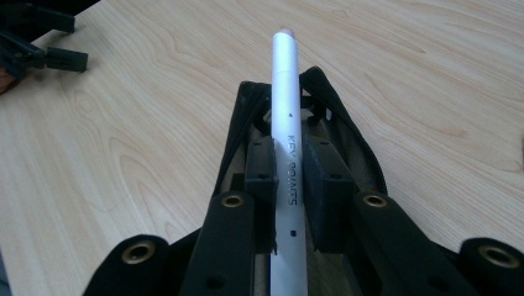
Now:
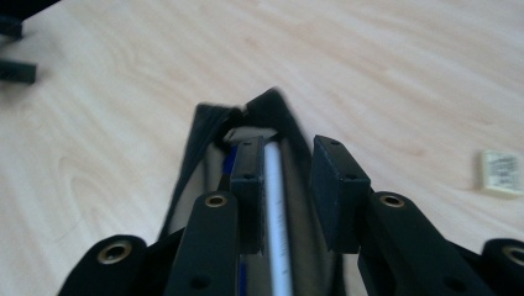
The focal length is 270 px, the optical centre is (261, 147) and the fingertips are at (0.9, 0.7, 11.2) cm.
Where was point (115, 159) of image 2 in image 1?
[159, 139]
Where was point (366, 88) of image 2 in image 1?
[403, 70]
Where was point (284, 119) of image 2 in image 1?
[327, 97]
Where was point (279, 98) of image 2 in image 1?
[320, 75]
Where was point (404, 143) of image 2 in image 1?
[444, 125]
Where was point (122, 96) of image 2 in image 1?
[164, 82]
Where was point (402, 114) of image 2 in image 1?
[441, 96]
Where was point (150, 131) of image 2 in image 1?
[190, 113]
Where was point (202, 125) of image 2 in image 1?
[245, 103]
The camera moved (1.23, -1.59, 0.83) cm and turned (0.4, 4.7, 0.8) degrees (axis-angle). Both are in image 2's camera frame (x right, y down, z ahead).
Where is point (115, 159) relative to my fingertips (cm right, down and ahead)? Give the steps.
In image 1: (159, 139)
Lens distortion: small
With the camera's turn undone = (159, 139) rotated by (-0.4, -4.7, -0.8) degrees = (133, 142)
Shift in x = 133 - 115 = 18 px
Pixels from centre = 133 - 261 = -128 px
Depth = (focal length * move right - pixels from centre * move ahead) / shift = (270 * 1.23 - (-128) * 0.83) / 18 = (332.1 - (-106.24)) / 18 = 438.34 / 18 = 24.4 cm
Right of the camera: about -13.4 cm
Down from the camera: about 1.1 cm
From the fingertips = (right, down, depth) - fingertips = (-13.4, 1.1, 24.4) - (0.9, 0.7, 11.2) = (-14.3, 0.4, 13.2) cm
Between the fingers? no
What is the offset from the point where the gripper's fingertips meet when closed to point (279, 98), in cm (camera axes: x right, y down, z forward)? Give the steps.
In image 1: (320, 75)
Lens distortion: small
With the camera's turn undone = (320, 75) rotated by (-0.4, -4.7, -0.8) degrees = (296, 77)
Shift in y = 77 - 98 = -21 px
Pixels from centre = 77 - 147 = -70 px
Depth = (focal length * move down - pixels from centre * move ahead) / shift = (270 * (-1.59) - (-70) * 0.83) / (-21) = (-429.3 - (-58.1)) / (-21) = -371.2 / (-21) = 17.7 cm
Right of the camera = (x - centre x) * depth / focal length = (279 - 261) * 17.7 / 270 = 1.2 cm
Down from the camera = (y - centre y) * depth / focal length = (98 - 147) * 17.7 / 270 = -3.2 cm
From the fingertips = (right, down, depth) - fingertips = (1.2, -3.2, 17.7) - (0.9, 0.7, 11.2) = (0.3, -3.9, 6.5) cm
Between the fingers? no
